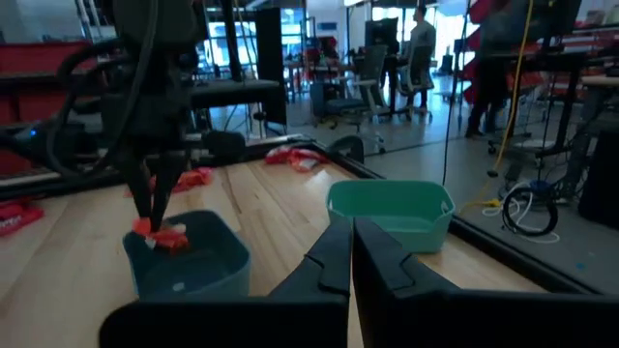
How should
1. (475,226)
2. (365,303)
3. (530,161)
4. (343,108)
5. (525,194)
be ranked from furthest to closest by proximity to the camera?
(343,108), (530,161), (525,194), (475,226), (365,303)

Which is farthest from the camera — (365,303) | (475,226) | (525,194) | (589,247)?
(525,194)

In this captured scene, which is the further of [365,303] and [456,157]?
[456,157]

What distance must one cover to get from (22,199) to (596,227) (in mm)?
2620

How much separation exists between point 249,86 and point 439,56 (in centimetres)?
362.3

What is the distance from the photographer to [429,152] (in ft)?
10.52

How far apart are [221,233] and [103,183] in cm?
43.1

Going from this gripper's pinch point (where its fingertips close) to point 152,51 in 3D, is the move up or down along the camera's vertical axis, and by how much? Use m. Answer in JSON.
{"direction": "up", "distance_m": 0.119}

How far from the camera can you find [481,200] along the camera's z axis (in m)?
2.29

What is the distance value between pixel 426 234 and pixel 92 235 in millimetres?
471

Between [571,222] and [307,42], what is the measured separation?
136.59 inches

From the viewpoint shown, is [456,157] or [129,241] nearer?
[129,241]

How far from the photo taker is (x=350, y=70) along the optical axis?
3.81m

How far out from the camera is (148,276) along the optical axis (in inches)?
14.41

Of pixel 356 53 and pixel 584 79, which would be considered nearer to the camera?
pixel 584 79

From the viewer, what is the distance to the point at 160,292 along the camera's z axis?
342 millimetres

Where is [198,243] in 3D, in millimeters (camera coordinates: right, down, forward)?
(-144, 85, 400)

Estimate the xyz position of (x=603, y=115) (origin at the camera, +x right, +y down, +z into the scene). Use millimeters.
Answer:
(2091, -439, 2252)

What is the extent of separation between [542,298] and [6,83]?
2933 mm

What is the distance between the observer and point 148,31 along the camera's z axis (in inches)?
9.66

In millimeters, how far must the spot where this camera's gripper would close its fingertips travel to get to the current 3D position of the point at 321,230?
342

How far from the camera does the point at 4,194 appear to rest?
1.927 ft

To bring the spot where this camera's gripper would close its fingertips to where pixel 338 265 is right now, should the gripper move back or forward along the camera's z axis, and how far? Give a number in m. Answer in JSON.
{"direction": "back", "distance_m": 0.039}

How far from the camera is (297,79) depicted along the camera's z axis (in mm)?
4269

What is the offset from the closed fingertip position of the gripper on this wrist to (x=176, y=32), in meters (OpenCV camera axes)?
(-0.121, -0.136, 0.147)

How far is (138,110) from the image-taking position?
0.26 meters

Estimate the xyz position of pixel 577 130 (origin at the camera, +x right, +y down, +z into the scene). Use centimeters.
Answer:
(190.0, -32.5, 223.7)
